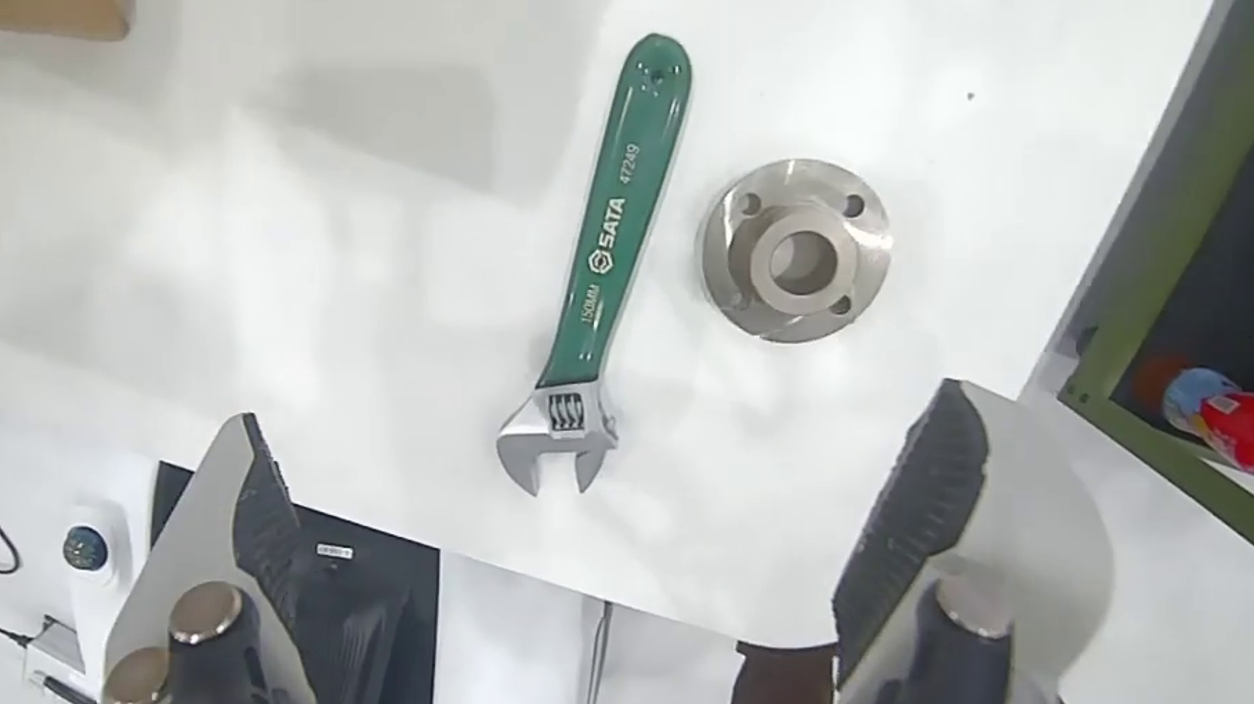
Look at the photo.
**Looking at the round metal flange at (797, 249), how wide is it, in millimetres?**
I'd put it at 56 millimetres.

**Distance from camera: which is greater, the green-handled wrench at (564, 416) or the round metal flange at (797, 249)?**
The green-handled wrench is further away.

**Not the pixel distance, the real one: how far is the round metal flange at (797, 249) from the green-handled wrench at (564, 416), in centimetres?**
About 9.5 centimetres, straight-line.

